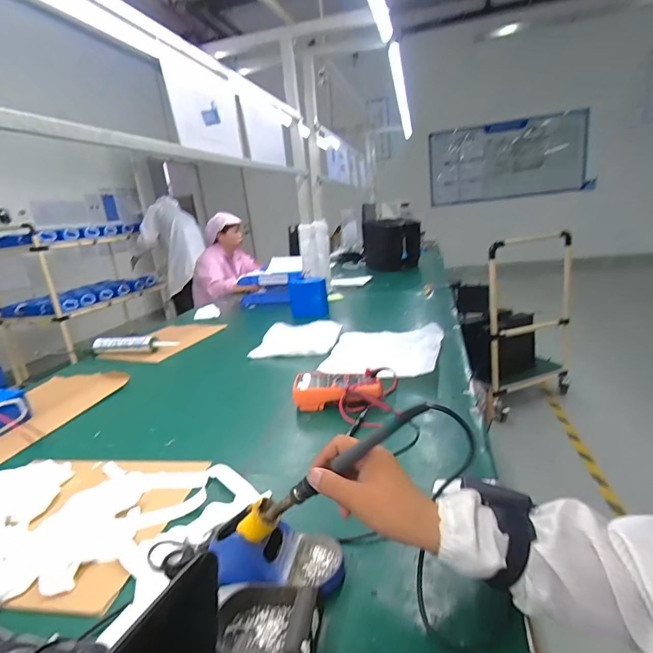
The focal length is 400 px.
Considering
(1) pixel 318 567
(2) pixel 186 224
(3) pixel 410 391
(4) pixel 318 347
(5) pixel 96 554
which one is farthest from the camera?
(2) pixel 186 224

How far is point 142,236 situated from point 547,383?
2544 millimetres

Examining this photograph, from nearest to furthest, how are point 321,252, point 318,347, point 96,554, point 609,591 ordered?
point 609,591 → point 96,554 → point 318,347 → point 321,252

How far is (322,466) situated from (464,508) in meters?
0.141

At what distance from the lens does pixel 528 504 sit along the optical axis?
1.368ft

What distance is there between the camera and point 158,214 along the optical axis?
255.5 cm

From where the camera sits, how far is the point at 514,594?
0.372 meters

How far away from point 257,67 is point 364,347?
112.0cm

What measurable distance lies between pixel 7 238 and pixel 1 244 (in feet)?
0.157

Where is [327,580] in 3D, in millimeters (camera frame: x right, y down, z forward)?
(1, 277, 434)

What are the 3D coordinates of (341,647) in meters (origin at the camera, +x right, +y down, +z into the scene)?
(0.014, 0.306, 0.380)

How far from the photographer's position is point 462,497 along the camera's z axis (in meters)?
0.387

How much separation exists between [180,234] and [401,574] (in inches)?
99.11

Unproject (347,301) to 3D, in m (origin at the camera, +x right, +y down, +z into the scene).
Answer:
(0.088, -0.105, 1.698)

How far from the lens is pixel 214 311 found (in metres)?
1.648

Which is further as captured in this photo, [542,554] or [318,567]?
[318,567]

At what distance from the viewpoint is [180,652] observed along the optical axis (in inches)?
13.24

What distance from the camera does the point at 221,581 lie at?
43.4 centimetres

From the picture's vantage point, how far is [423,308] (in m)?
1.496

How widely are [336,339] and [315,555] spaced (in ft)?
2.424

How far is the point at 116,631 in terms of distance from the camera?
0.412 metres

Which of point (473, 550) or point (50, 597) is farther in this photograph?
point (50, 597)

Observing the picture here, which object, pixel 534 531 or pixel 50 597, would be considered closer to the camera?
pixel 534 531
